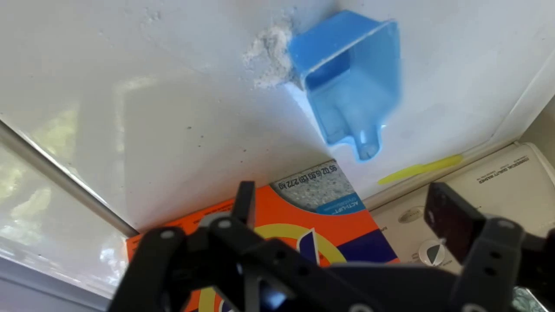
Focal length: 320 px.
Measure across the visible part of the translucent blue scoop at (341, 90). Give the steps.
True span ≈ 6.6 cm
Edge pixels: (310, 104), (399, 66)
Span in pixels = √((399 - 310)² + (104 - 66)²) = 97 px
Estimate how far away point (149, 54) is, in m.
0.18
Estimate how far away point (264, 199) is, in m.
0.32
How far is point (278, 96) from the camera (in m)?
0.24
